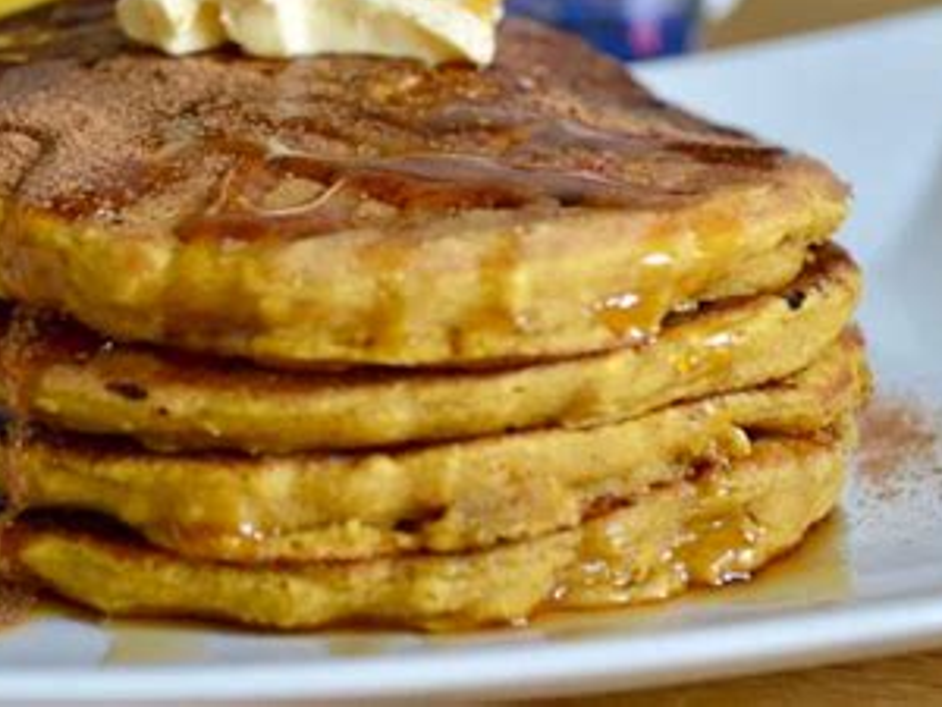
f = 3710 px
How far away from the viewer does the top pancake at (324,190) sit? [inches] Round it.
Roughly 16 inches from the viewpoint.

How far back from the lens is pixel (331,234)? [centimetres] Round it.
About 38 centimetres from the camera.

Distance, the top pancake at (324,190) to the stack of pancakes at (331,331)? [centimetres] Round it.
Just about 2 centimetres.

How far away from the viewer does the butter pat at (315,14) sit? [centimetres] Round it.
About 45 centimetres.

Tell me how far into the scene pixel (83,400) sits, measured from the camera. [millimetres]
Looks like 387 millimetres.

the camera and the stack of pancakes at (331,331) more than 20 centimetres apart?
yes

